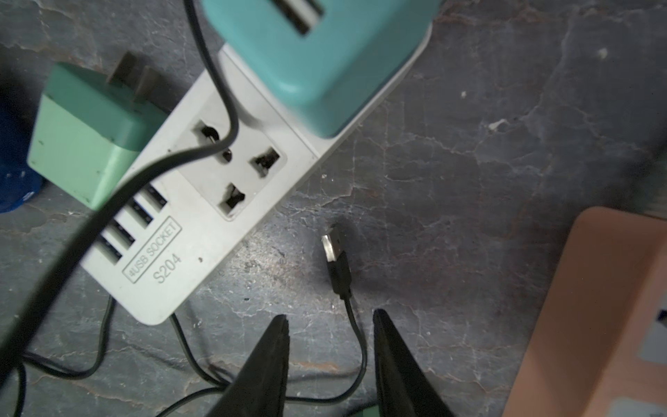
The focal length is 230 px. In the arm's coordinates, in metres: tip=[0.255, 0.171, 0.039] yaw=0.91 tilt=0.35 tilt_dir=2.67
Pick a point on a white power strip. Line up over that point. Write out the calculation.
White power strip: at (184, 223)
Where the gripper would land: (333, 293)
Offset right in the picture: about -0.060 m
Offset up in the picture: about 0.042 m
Picture right, in the arm's axes = (cos(yaw), sin(yaw)) = (cos(0.91), sin(0.91)) = (0.614, 0.790)
Picture up, in the arm's axes = (-sin(yaw), cos(yaw)) = (-0.790, 0.614)
Move = offset right * picture right + offset up * picture up = -0.060 * (0.614, 0.790) + 0.042 * (-0.790, 0.614) = (-0.070, -0.022) m
Target = tip + move = (0.255, 0.171) + (-0.070, -0.022) = (0.185, 0.149) m
Distance to move = sqrt((-0.070)^2 + (-0.022)^2) = 0.073 m
Lined up before the move (within 0.02 m)? 0.073 >= 0.02, so no
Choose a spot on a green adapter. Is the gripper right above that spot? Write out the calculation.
Green adapter: at (98, 122)
Where the gripper would land: (333, 293)
Offset right in the picture: about -0.093 m
Offset up in the picture: about 0.079 m
Picture right, in the arm's axes = (cos(yaw), sin(yaw)) = (cos(0.91), sin(0.91)) = (0.614, 0.790)
Picture up, in the arm's axes = (-sin(yaw), cos(yaw)) = (-0.790, 0.614)
Move = offset right * picture right + offset up * picture up = -0.093 * (0.614, 0.790) + 0.079 * (-0.790, 0.614) = (-0.120, -0.025) m
Target = tip + move = (0.255, 0.171) + (-0.120, -0.025) = (0.135, 0.146) m
Distance to move = sqrt((-0.120)^2 + (-0.025)^2) = 0.123 m
Lined up (within 0.02 m)? 0.123 >= 0.02, so no
